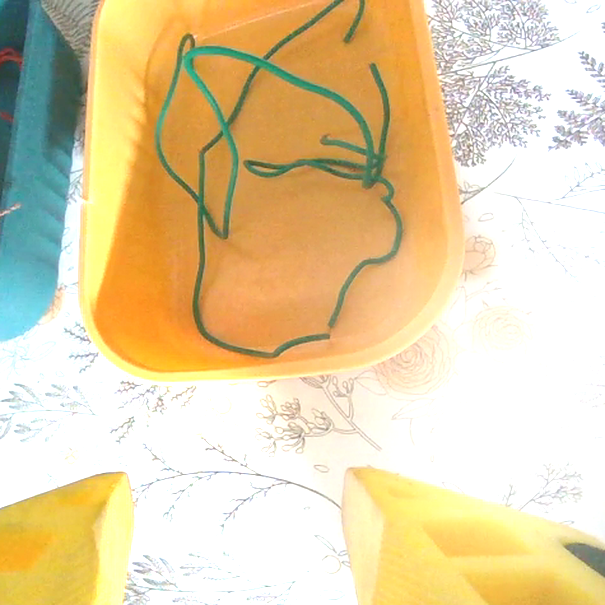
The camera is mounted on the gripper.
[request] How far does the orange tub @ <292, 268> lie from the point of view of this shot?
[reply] about 26.2 cm
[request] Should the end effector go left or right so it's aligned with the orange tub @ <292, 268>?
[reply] right
